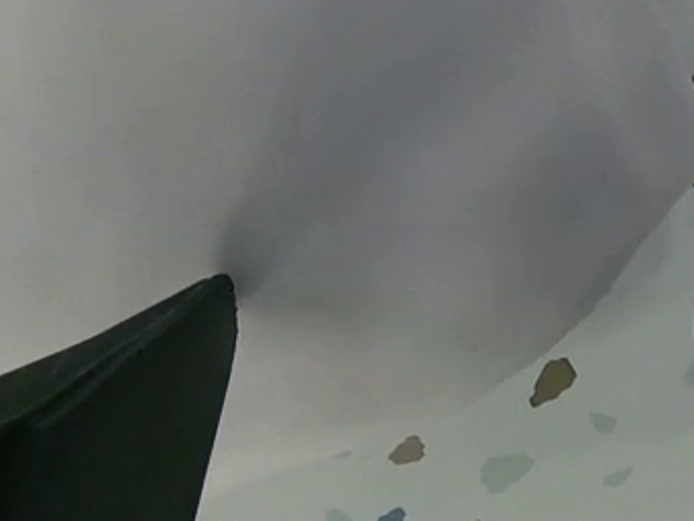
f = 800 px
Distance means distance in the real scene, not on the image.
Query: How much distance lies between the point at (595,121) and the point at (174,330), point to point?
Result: 8.0 cm
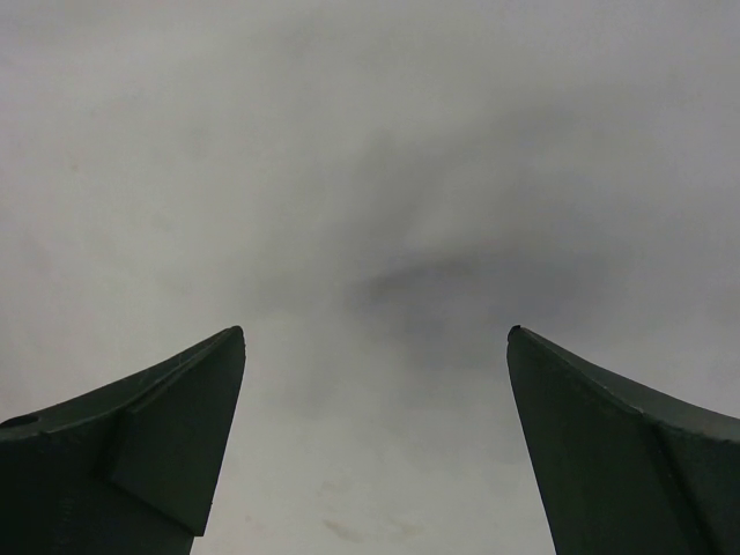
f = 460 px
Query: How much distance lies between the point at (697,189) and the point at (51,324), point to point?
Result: 29.1 cm
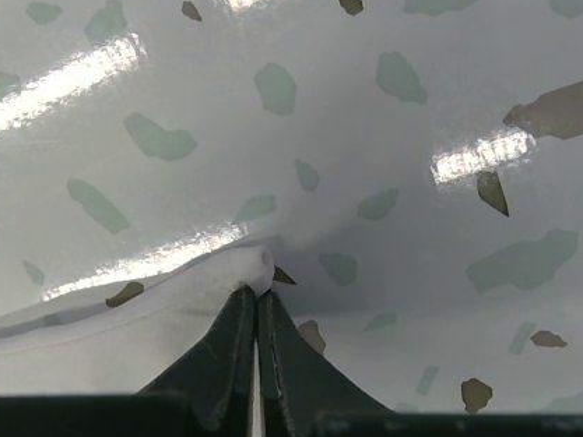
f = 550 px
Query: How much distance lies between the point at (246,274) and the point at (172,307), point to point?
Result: 2.6 cm
